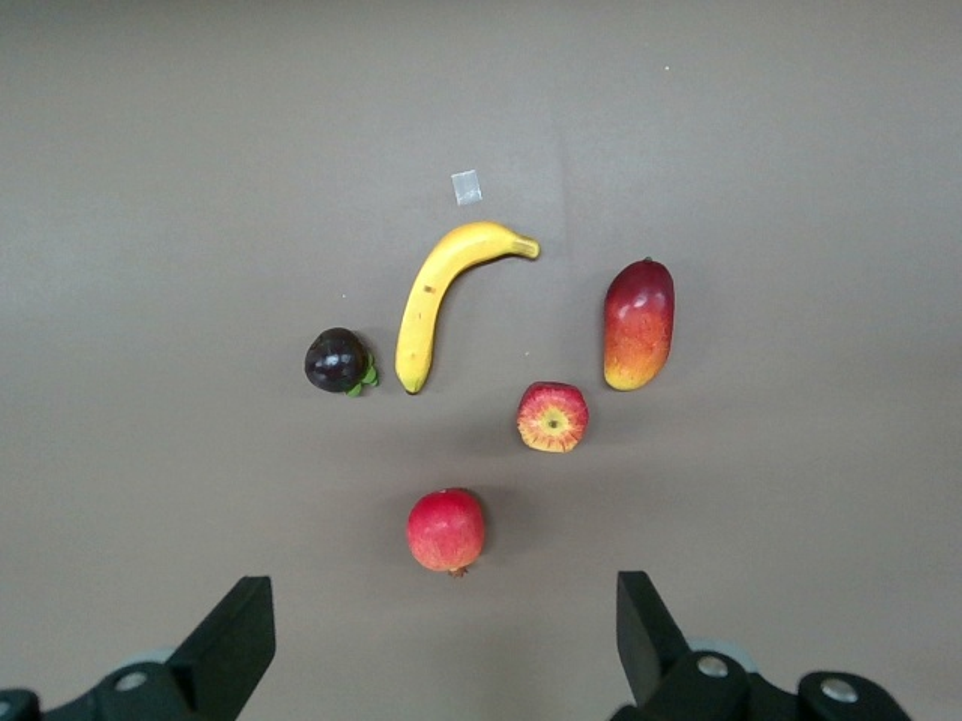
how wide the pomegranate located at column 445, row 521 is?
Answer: 7.3 cm
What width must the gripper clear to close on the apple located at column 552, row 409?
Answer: 6.4 cm
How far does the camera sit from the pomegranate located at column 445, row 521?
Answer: 54.7 cm
